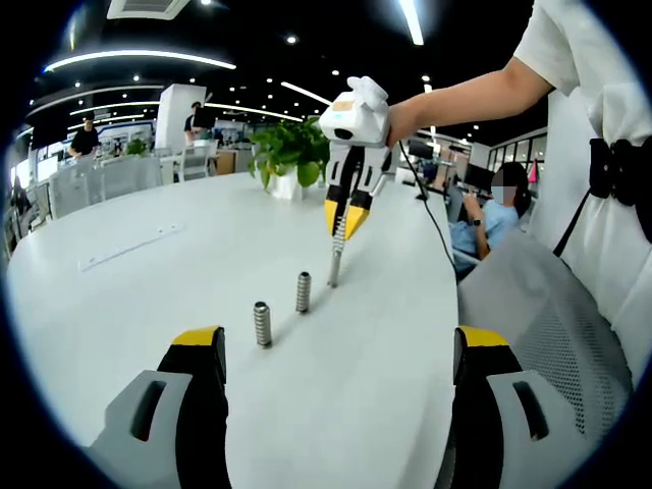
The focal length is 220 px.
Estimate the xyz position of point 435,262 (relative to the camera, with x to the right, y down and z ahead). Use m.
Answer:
(0.233, 0.052, 0.455)

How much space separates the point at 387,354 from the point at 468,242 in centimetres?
105.2

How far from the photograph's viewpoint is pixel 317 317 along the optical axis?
0.260 meters

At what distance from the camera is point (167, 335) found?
6.86 inches

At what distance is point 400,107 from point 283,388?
0.362 m

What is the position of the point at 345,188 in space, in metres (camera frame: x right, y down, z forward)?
(0.016, -0.068, 0.284)

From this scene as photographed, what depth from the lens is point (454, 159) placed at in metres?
4.925

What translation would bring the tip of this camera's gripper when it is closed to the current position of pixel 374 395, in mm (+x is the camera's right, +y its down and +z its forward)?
(36, 93, 50)

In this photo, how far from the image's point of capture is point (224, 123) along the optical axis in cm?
528.1

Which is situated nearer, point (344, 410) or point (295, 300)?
point (344, 410)

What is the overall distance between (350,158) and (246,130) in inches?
271.34

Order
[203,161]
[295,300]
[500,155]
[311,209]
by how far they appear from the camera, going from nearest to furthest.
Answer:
1. [295,300]
2. [311,209]
3. [203,161]
4. [500,155]

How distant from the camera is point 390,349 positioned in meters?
0.224

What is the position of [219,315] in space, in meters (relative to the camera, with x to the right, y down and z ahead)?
(-0.143, 0.094, 0.229)

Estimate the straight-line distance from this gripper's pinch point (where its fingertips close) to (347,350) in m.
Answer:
0.122

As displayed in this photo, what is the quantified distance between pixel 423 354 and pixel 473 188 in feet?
11.293

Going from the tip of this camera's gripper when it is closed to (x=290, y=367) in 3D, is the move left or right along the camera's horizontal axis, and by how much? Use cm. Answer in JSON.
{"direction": "left", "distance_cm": 4.7}

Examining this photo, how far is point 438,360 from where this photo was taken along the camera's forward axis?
0.686 ft

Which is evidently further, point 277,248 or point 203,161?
point 203,161

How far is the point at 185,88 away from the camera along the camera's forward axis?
3.638 metres

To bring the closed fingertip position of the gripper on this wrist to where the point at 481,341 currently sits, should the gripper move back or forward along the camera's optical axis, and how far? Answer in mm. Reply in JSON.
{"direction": "back", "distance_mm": 40}

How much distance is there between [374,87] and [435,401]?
13.11 inches

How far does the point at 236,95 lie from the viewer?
16.007 feet

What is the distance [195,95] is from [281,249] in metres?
6.496

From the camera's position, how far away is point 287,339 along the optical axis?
0.220 metres

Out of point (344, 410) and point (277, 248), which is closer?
point (344, 410)

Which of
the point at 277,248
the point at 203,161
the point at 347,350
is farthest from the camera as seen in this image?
the point at 203,161
